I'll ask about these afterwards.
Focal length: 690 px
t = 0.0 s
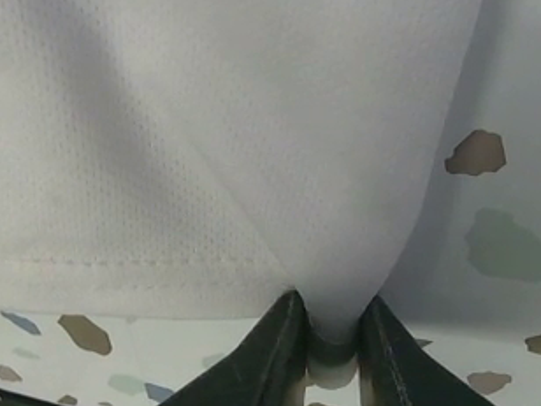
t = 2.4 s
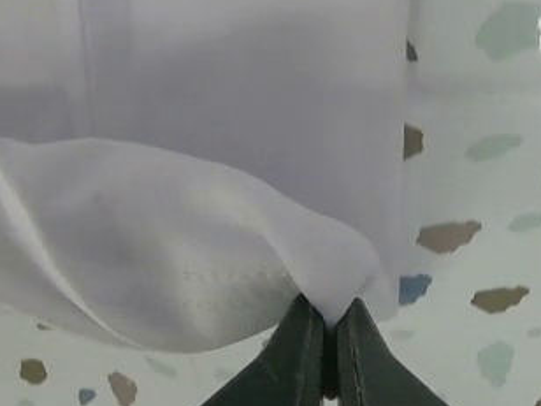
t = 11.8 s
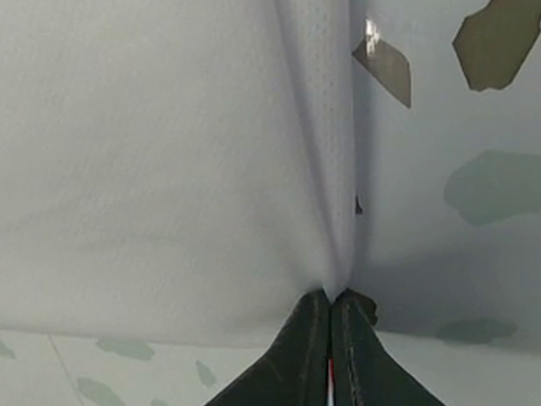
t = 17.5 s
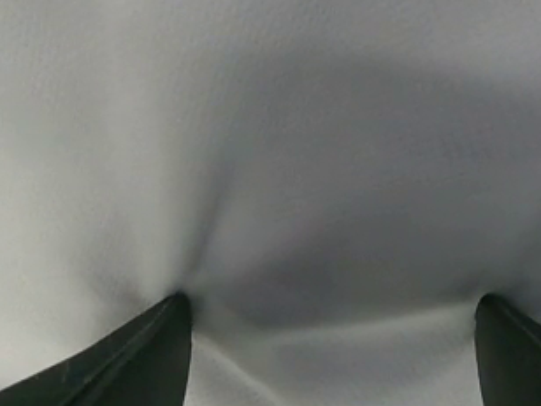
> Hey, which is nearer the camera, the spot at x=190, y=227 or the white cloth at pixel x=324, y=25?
the white cloth at pixel x=324, y=25
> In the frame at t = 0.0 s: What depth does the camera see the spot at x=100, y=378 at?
around 8.3 inches
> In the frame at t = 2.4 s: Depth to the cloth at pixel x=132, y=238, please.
around 5.9 inches
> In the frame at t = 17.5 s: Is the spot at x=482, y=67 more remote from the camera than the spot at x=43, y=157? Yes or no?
no
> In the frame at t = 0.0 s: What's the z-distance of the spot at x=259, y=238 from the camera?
around 5.4 inches
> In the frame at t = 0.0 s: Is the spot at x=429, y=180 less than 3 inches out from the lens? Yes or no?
no
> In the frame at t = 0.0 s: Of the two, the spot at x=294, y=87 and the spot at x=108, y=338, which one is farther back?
the spot at x=108, y=338
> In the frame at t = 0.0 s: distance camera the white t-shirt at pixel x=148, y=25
around 4.4 inches
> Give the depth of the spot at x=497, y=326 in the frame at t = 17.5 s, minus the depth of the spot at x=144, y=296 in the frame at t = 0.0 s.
-1.3 inches
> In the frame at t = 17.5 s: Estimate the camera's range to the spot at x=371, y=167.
around 5.0 inches
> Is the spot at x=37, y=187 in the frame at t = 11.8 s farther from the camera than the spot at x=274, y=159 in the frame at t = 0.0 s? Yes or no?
yes
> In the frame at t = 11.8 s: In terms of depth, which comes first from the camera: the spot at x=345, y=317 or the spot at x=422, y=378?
the spot at x=345, y=317
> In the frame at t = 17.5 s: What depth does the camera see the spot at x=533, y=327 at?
around 4.6 inches
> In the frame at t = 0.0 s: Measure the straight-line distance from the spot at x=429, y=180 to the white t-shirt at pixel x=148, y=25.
around 2.1 inches
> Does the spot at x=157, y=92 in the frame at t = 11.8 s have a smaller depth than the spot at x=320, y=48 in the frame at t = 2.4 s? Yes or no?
yes
